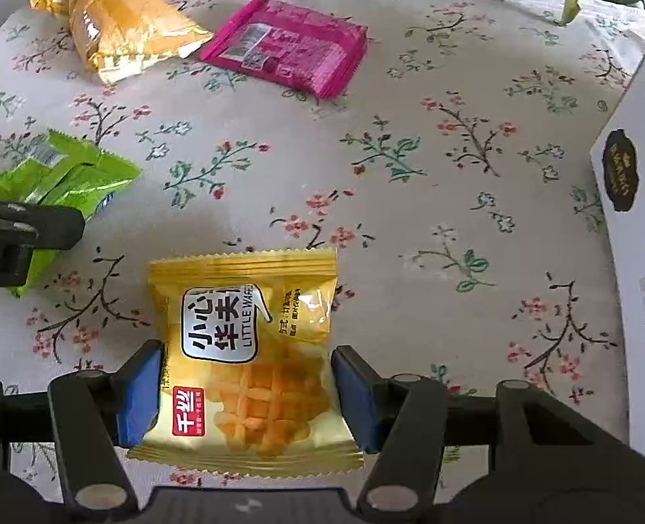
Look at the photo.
In this image, the depth of the surface at [69, 354] is roughly 177 mm.
The surface at [475, 322] appears at a camera distance of 193 mm.
Of the two, the surface at [465, 346] and the surface at [228, 322], the one nearest the camera is the surface at [228, 322].
From the lens, the surface at [275, 28] is about 267 mm away.
From the viewpoint of this photo, the surface at [97, 94] is 254 mm away.
Relative to the camera, the surface at [609, 369] sits at a depth of 184 mm.
